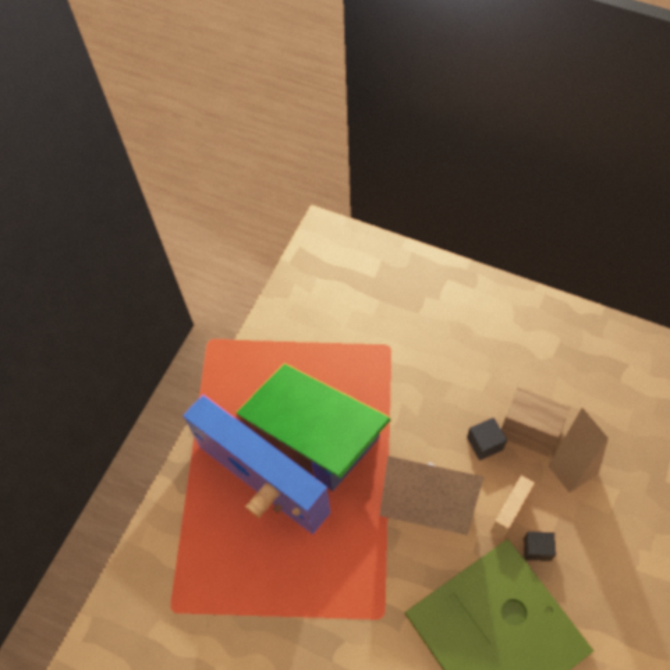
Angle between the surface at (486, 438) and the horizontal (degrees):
1°
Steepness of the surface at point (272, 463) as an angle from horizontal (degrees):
0°
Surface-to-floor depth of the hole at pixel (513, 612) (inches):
0.4 inches
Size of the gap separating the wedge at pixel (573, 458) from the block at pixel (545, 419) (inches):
0.4 inches
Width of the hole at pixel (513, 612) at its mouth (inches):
1.2 inches
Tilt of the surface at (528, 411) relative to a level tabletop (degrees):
0°
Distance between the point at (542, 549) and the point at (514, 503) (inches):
2.5 inches
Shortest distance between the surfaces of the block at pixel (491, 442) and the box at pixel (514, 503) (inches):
2.0 inches
